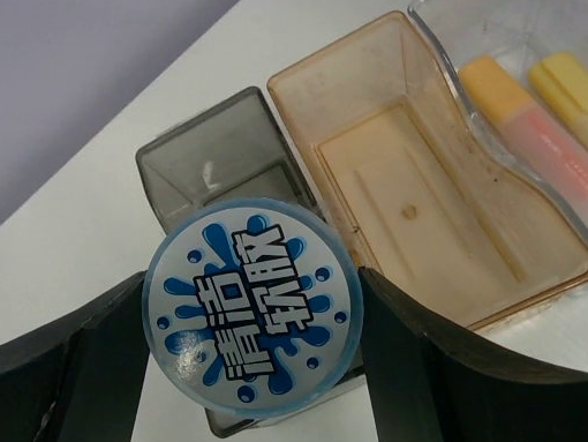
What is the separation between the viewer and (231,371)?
12.0 centimetres

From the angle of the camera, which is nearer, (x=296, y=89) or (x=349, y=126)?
(x=296, y=89)

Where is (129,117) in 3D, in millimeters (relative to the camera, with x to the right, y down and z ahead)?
(-134, -85, 365)

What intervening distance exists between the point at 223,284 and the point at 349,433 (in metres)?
0.144

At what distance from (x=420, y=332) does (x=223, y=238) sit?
5.4cm

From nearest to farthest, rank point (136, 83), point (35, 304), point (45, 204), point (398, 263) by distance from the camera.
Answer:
point (398, 263), point (35, 304), point (45, 204), point (136, 83)

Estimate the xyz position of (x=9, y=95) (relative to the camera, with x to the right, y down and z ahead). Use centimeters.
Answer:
(-20.9, -9.3, 32.3)

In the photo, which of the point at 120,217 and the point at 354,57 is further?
the point at 120,217

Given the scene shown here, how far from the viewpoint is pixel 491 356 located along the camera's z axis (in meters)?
0.079

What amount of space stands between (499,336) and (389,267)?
0.204 ft

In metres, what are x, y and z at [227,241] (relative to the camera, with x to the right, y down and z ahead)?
(-0.017, 0.005, 0.119)

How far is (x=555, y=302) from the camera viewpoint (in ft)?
0.719

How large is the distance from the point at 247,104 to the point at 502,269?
0.154m

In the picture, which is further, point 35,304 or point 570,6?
point 35,304

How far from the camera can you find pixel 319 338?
0.119 m

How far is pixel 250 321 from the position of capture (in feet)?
0.391

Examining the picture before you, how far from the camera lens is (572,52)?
0.268 meters

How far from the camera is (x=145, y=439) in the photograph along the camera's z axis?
254 millimetres

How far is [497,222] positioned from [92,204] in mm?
277

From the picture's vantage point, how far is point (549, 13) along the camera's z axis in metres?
0.285

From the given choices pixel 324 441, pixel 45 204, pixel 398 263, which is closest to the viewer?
pixel 324 441

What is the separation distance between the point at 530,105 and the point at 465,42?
0.074 meters

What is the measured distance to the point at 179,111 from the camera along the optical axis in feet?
1.143
